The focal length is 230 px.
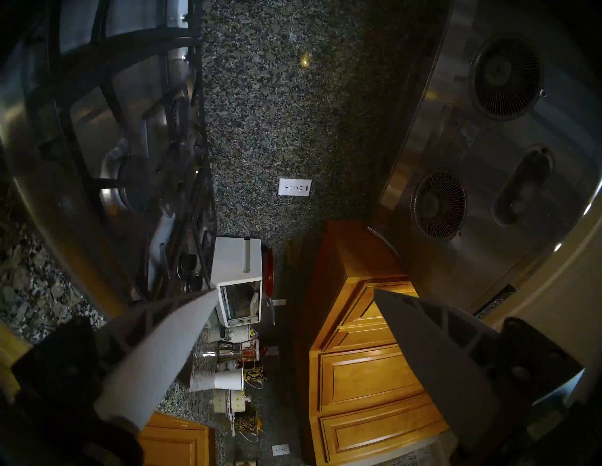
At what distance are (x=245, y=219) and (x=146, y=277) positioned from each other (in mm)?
617

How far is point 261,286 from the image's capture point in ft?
2.778

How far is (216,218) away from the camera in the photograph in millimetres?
740

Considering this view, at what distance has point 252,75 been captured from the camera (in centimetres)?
54.0

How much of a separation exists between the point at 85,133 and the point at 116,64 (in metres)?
0.069

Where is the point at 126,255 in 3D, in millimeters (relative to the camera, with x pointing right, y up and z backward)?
(-170, -24, -211)

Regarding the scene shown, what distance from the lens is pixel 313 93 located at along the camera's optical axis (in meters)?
0.591

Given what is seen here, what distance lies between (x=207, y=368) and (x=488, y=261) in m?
0.889

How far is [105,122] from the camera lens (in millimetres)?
164

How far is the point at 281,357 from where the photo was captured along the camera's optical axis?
1679mm

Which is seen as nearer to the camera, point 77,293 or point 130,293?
point 77,293

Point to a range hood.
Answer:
(488, 130)

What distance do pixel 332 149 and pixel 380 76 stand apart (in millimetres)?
245

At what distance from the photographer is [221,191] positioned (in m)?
0.763

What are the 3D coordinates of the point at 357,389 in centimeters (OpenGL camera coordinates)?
(36.1, -94.9, -127.5)

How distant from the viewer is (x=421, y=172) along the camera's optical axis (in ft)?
2.226

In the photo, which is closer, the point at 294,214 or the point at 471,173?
the point at 471,173

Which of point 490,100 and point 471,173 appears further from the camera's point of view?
point 471,173
